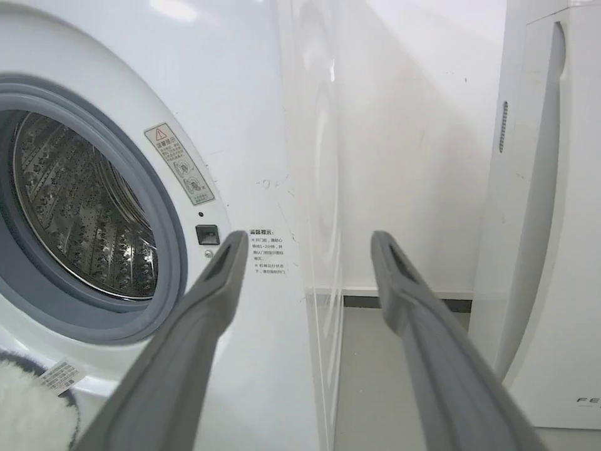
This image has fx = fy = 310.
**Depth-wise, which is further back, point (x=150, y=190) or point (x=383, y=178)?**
point (x=383, y=178)

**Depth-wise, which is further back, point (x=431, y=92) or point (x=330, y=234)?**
point (x=431, y=92)

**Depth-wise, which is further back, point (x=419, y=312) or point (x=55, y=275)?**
point (x=55, y=275)

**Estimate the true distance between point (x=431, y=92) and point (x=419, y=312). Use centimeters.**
71.5

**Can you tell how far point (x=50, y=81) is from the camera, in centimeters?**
28.5

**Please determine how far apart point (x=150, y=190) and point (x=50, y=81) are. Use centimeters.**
13.6

